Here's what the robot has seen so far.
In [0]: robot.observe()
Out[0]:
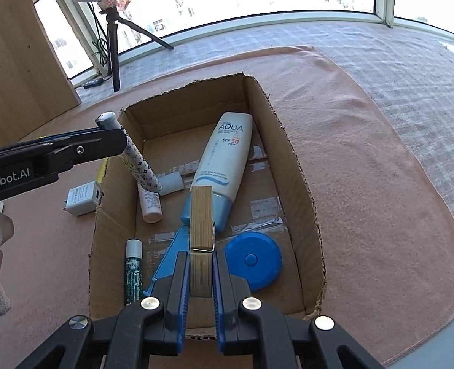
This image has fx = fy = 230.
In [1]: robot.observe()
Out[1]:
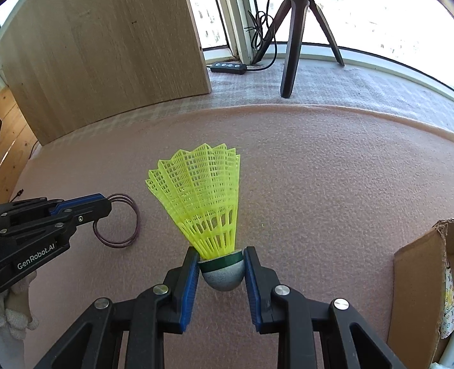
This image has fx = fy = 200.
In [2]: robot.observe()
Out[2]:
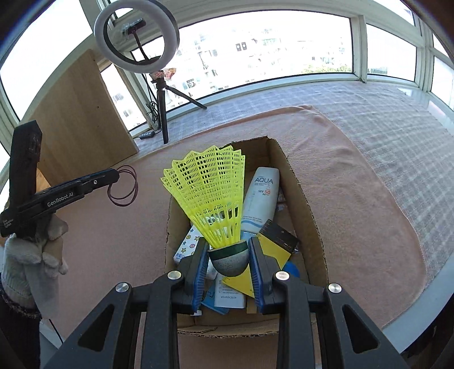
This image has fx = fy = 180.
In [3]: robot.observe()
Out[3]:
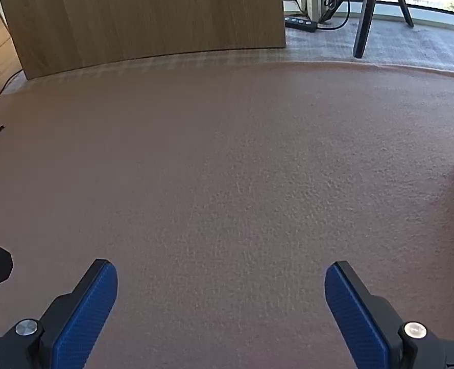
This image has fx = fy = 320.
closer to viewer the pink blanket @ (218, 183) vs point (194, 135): pink blanket @ (218, 183)
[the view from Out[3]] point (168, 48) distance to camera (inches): 19
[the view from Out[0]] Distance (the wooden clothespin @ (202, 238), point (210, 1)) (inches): 25
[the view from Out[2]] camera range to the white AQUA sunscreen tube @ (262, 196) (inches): 9
